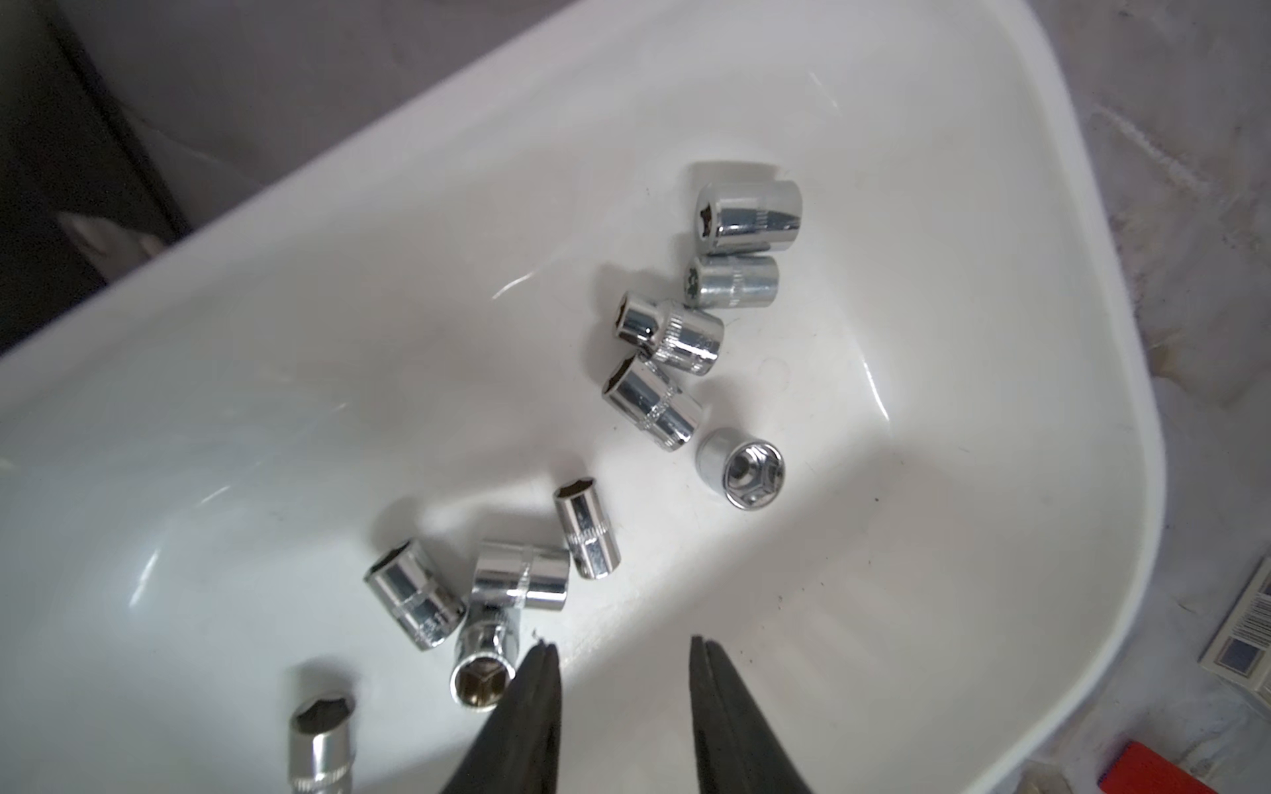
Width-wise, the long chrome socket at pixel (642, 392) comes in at 0.015 m.
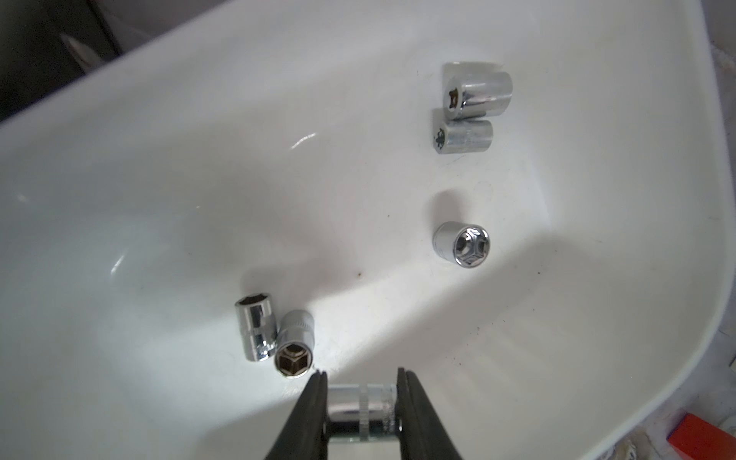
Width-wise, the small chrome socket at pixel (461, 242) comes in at 0.018 m.
